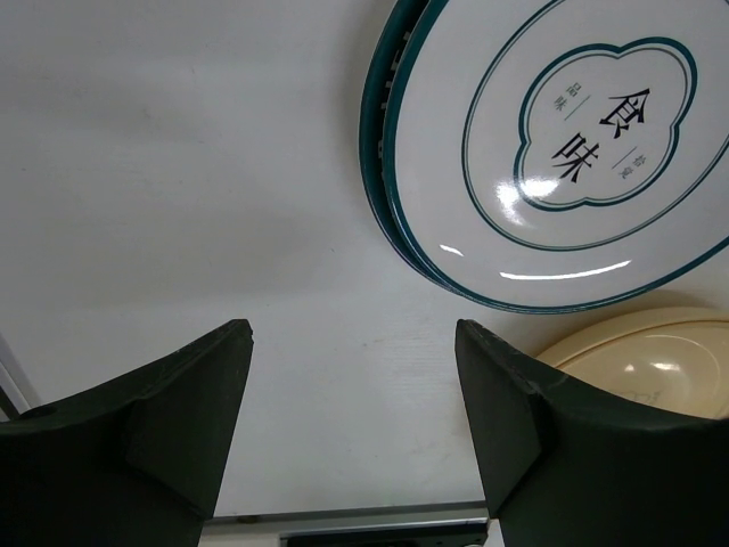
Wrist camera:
Q1. Distance from the jaw tips to the white plate at pixel [558, 130] along the approach axis?
(A) 150 millimeters
(B) 79 millimeters
A1. B

Q2. Is the white plate at pixel [558, 130] right of the gripper or left of it?
(A) right
(B) left
A2. A

